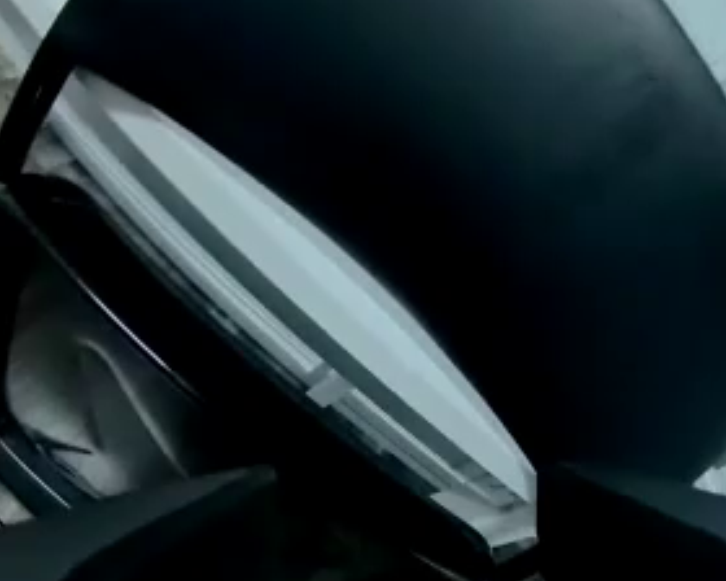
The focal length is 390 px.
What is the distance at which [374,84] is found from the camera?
14.4 cm

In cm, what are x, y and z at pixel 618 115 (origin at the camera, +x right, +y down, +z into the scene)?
(10.1, -7.1, 12.8)

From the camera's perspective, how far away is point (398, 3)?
12.8 centimetres

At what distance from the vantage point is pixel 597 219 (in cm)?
14.8

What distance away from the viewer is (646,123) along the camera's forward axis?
12.6 centimetres

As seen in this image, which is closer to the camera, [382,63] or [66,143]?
[382,63]

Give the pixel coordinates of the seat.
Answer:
[102,379]

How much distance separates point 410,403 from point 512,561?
0.499 feet

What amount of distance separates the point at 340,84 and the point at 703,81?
0.496 ft

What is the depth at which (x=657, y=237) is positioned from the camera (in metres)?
0.14

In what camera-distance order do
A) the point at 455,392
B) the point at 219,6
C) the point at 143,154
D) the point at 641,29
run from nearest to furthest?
the point at 641,29
the point at 219,6
the point at 143,154
the point at 455,392

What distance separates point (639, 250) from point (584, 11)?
10.3 centimetres

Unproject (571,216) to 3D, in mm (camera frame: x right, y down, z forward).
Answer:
(89, -32, 150)

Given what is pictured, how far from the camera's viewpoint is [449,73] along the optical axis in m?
0.14

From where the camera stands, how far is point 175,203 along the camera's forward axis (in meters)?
0.20

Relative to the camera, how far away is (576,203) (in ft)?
0.48

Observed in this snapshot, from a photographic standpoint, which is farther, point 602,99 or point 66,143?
point 66,143

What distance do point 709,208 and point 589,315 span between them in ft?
0.24
